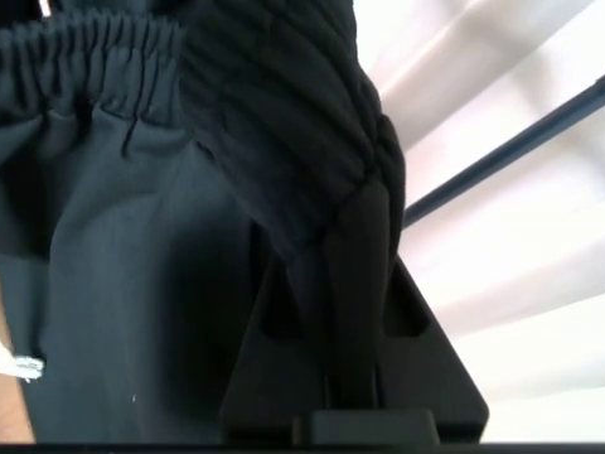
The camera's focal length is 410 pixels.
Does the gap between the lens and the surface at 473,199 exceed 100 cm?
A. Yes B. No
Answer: B. No
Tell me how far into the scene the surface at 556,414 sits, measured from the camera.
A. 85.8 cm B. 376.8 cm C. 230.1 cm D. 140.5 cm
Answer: A. 85.8 cm
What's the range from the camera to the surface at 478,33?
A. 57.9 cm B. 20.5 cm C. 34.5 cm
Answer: A. 57.9 cm
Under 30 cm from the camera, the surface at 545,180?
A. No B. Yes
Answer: A. No
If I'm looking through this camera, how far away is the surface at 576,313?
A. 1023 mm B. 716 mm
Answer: B. 716 mm
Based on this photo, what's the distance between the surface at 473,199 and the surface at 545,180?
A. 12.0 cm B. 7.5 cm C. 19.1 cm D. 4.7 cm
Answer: A. 12.0 cm
